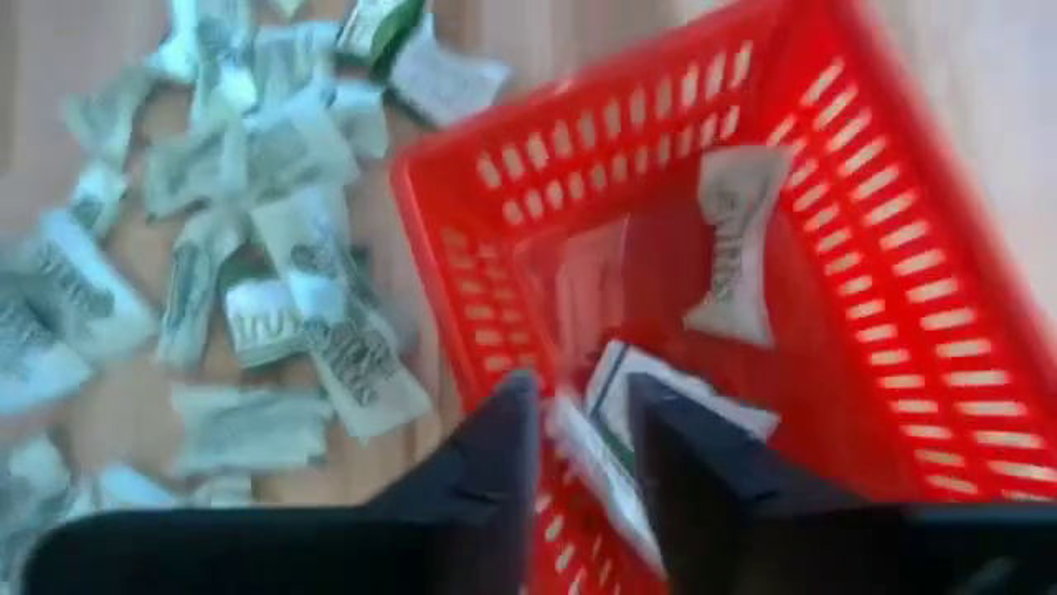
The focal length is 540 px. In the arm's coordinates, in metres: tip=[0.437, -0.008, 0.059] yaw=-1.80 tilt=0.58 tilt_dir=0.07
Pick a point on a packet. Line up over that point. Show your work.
Packet: pixel (598, 425)
Spot straight below the gripper: (606, 394)
Gap right in the picture ≈ -0.002 m
Gap up in the picture ≈ -0.009 m
Picture right, in the arm's axes = (cos(yaw), sin(yaw)) = (cos(-1.80), sin(-1.80)) = (-0.227, -0.974)
Picture up, in the arm's axes = (-sin(yaw), cos(yaw)) = (0.974, -0.227)
Move = gap right × picture right + gap up × picture up = -0.002 × (-0.227, -0.974) + (-0.009) × (0.974, -0.227) = (-0.008, 0.004) m
Goal = tip + move = (0.437, -0.008) + (-0.008, 0.004) = (0.429, -0.004) m
Distance to move = √((-0.008)² + 0.004²) = 0.009 m
Lined up before moving (within 0.02 m)? 0.009 < 0.02, so yes
